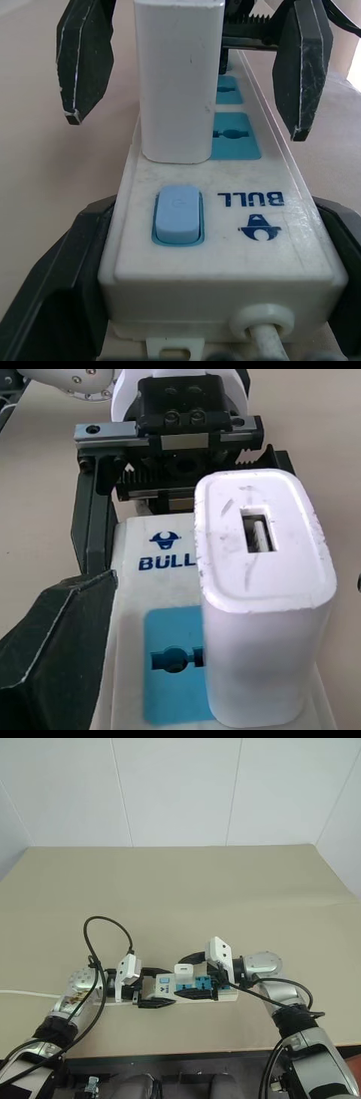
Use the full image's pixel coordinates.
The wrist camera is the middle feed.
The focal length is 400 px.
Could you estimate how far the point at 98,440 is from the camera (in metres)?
0.161

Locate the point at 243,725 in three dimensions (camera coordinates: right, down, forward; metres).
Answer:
(0.015, 0.042, 0.093)

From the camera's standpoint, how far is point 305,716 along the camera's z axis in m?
0.097

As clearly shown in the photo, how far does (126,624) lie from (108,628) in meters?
0.012

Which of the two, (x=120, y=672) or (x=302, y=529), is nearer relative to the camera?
(x=302, y=529)

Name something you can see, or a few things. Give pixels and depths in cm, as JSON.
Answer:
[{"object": "white charger", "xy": [259, 603], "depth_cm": 7.3}]

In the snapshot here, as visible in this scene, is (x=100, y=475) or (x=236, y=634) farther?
(x=100, y=475)

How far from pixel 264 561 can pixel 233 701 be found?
0.112ft

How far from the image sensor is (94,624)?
0.287 ft

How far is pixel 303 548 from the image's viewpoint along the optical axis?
0.080 meters

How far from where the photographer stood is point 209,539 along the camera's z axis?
0.084 meters

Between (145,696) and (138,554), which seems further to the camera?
(138,554)

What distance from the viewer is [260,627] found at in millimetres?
74

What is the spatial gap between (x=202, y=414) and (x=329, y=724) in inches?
4.59

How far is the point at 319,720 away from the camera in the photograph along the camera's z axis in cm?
9.7

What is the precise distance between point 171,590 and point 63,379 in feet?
0.587

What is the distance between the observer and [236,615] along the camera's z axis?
0.073m

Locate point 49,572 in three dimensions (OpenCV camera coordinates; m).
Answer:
(-0.058, 0.010, 0.180)
